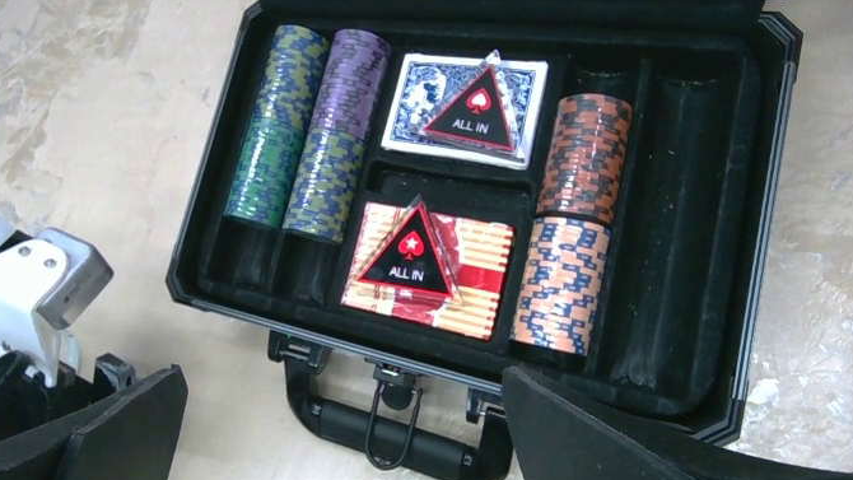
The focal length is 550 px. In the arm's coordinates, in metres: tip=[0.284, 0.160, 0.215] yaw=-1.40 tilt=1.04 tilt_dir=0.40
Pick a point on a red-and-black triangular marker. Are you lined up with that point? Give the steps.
Red-and-black triangular marker: at (471, 120)
Going straight down, the gripper lands at: (451, 380)
Offset right in the picture ≈ 0.018 m
Offset up in the picture ≈ 0.149 m
Picture right, in the arm's axes = (cos(yaw), sin(yaw)) = (cos(-1.40), sin(-1.40)) = (0.170, -0.985)
Picture up, in the arm's axes = (-sin(yaw), cos(yaw)) = (0.985, 0.170)
Move = offset right × picture right + offset up × picture up = 0.018 × (0.170, -0.985) + 0.149 × (0.985, 0.170) = (0.150, 0.008) m
Goal = tip + move = (0.284, 0.160) + (0.150, 0.008) = (0.434, 0.168) m
Length of the move = √(0.150² + 0.008²) = 0.150 m
Lined up (within 0.02 m)? 0.150 ≥ 0.02, so no
